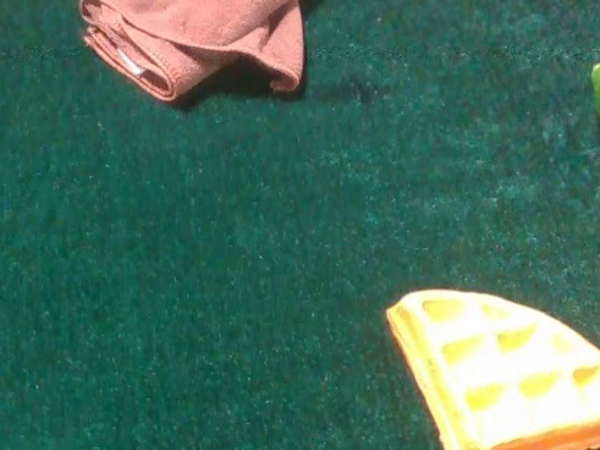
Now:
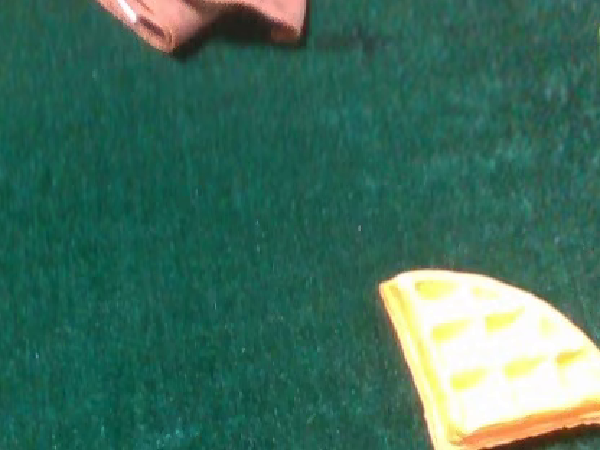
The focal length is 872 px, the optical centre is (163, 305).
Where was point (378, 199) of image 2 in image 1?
[382, 235]
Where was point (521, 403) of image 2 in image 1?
[539, 420]
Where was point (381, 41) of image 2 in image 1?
[378, 91]
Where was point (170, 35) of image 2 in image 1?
[173, 84]
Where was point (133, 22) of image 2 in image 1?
[137, 75]
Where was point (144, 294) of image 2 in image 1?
[147, 326]
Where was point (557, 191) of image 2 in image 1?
[563, 225]
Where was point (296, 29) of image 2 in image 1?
[295, 79]
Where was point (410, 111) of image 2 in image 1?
[410, 154]
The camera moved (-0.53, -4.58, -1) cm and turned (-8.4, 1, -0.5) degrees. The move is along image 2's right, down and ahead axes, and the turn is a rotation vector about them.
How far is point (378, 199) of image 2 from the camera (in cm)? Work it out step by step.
In image 1: (382, 235)
Lens distortion: small
Without the rotation = (382, 235) rotated by (8.4, -1, 0.5) degrees = (372, 106)
Parallax in y = 106 - 199 = -93 px
Pixels from centre = 106 - 305 = -199 px
Depth = (focal length * move down - pixels from centre * move ahead) / parallax = (872 * (-4.58) - (-199) * (-1)) / (-93) = (-3993.76 - 199) / (-93) = -4192.76 / (-93) = 45.1 cm
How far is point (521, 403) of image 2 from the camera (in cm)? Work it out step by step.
In image 1: (539, 420)
Lens distortion: small
Without the rotation = (539, 420) rotated by (8.4, -1, 0.5) degrees = (517, 294)
Parallax in y = 294 - 403 = -109 px
Pixels from centre = 294 - 305 = -11 px
Depth = (focal length * move down - pixels from centre * move ahead) / parallax = (872 * (-4.58) - (-11) * (-1)) / (-109) = (-3993.76 - 11) / (-109) = -4004.76 / (-109) = 36.7 cm
